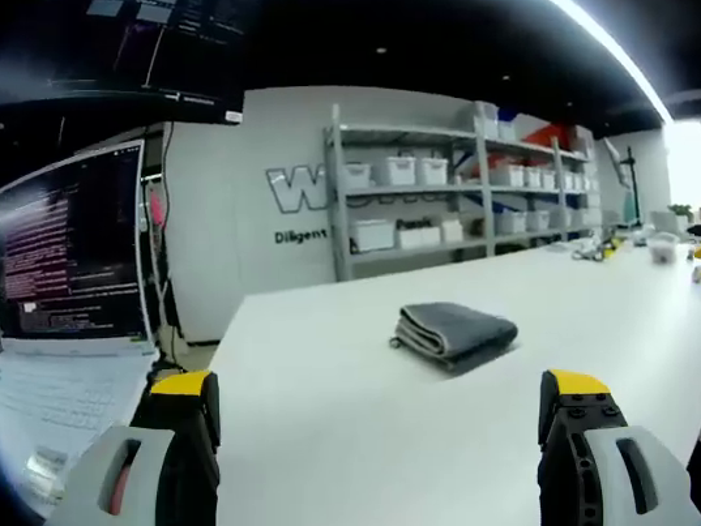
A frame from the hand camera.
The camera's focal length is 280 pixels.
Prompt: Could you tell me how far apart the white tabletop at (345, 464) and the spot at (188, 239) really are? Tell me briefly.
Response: Looks like 2.60m.

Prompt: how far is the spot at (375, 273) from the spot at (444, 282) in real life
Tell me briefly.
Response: approx 1.94m

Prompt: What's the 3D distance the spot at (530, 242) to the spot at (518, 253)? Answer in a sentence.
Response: They're about 2.65m apart.

